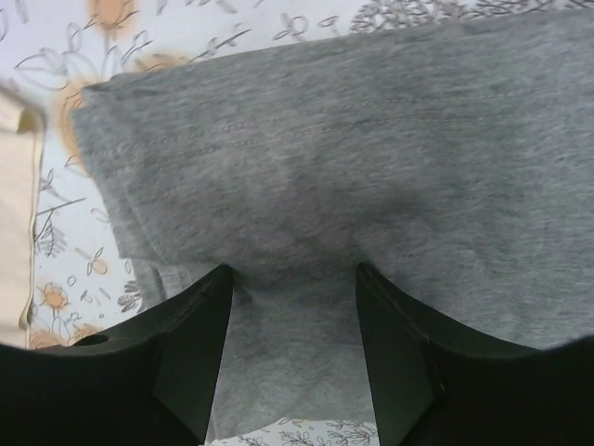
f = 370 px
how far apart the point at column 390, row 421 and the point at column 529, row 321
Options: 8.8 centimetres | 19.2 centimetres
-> 8.8 centimetres
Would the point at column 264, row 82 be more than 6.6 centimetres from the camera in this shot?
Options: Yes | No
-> Yes
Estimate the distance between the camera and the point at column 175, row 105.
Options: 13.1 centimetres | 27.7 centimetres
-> 13.1 centimetres
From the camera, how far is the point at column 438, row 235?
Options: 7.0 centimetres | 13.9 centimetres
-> 13.9 centimetres
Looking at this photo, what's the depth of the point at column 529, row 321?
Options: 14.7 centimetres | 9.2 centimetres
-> 14.7 centimetres
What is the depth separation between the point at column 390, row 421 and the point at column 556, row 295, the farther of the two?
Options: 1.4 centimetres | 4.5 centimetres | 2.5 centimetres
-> 4.5 centimetres
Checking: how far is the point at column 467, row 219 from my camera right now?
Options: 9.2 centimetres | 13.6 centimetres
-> 13.6 centimetres
